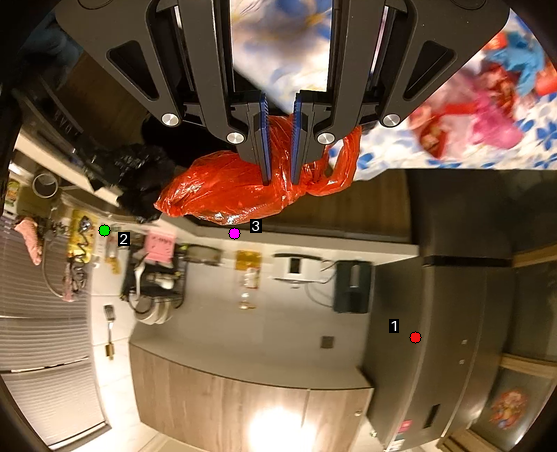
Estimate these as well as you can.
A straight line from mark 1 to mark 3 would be 89.5 cm long.
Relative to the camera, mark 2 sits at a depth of 77.9 cm.
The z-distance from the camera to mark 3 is 87.0 cm.
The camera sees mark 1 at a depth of 66.8 cm.
